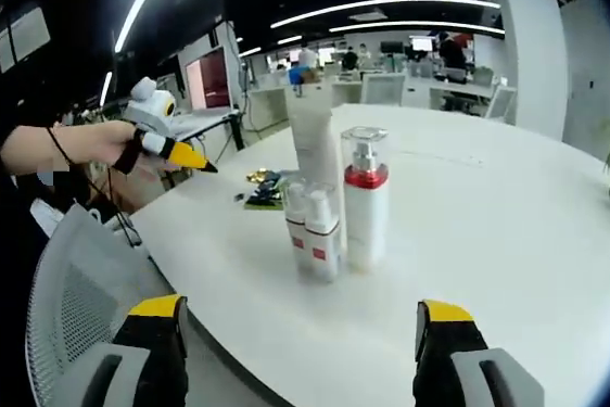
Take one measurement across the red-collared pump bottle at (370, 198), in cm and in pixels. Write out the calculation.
Actual span ≈ 4.5 cm
Opposite edges: (344, 200), (389, 198)
Span in the image = √((389 - 344)² + (200 - 198)²) = 45 px
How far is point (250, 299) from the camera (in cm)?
25.6
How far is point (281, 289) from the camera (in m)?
0.263
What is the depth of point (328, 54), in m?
4.738
